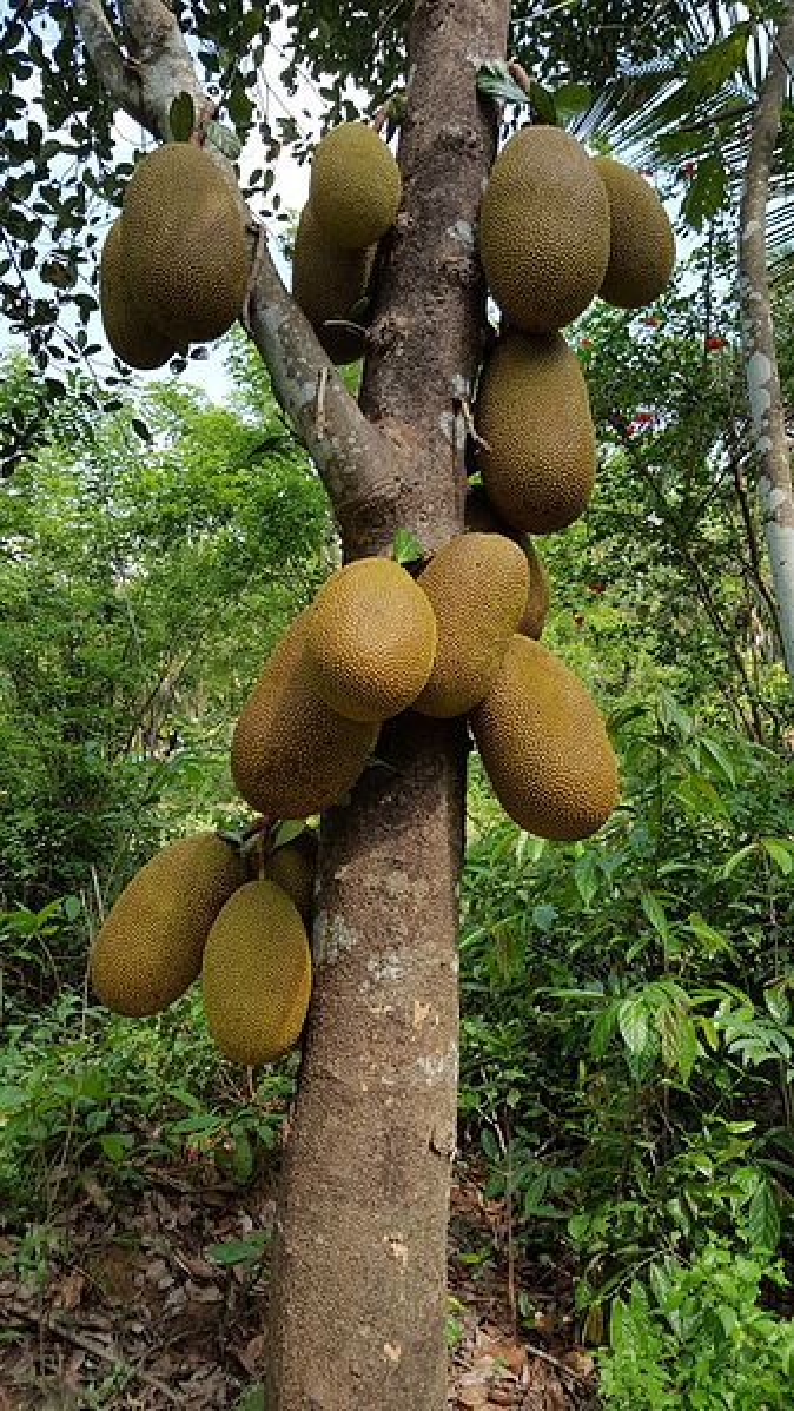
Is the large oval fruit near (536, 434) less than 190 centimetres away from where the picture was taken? no
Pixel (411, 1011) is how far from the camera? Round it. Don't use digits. two hundred forty-eight centimetres
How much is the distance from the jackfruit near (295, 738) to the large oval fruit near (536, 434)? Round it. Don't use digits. eighty-one centimetres
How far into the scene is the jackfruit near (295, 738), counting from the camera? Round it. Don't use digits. two hundred fifty centimetres
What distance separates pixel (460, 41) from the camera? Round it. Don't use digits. two hundred ninety-nine centimetres
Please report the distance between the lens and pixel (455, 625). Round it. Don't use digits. two hundred fifty-four centimetres
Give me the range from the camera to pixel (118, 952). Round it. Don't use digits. two hundred seventy-eight centimetres
